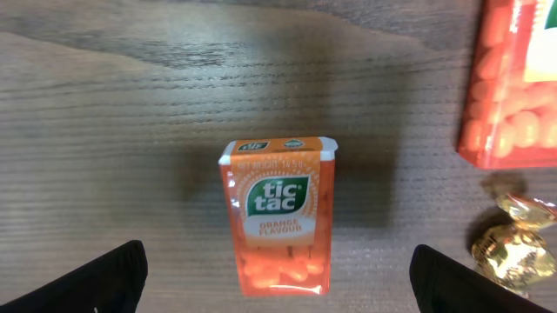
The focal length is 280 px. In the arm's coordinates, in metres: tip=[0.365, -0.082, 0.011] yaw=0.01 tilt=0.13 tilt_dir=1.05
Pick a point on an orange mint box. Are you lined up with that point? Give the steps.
Orange mint box: pixel (278, 221)
Going straight down, the gripper lands at: (273, 247)
Offset right in the picture ≈ 0.002 m
Offset up in the picture ≈ 0.011 m
Picture right, in the arm's axes = (cos(yaw), sin(yaw)) = (cos(0.01), sin(0.01)) = (1.000, 0.010)
Picture up, in the arm's axes = (-sin(yaw), cos(yaw)) = (-0.010, 1.000)
Move = offset right · picture right + offset up · picture up = 0.002 · (1.000, 0.010) + 0.011 · (-0.010, 1.000) = (0.002, 0.011) m
Target = tip + move = (0.365, -0.082) + (0.002, 0.011) = (0.367, -0.071) m
Length of the move = √(0.002² + 0.011²) = 0.011 m
Lined up (within 0.02 m)? 0.011 < 0.02, so yes
